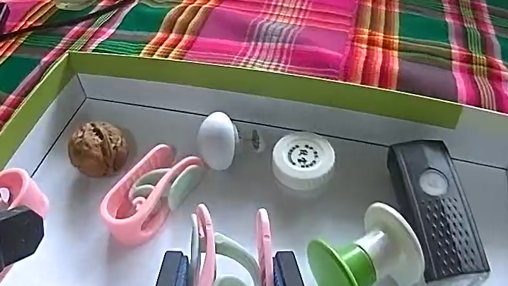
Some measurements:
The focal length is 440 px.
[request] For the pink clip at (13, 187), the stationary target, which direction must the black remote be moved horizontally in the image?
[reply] Left
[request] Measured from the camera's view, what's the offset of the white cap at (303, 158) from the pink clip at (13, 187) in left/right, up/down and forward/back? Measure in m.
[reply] Right 0.113 m, up 0.011 m and forward 0.029 m
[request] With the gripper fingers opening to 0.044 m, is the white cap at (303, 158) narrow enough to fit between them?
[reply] Yep
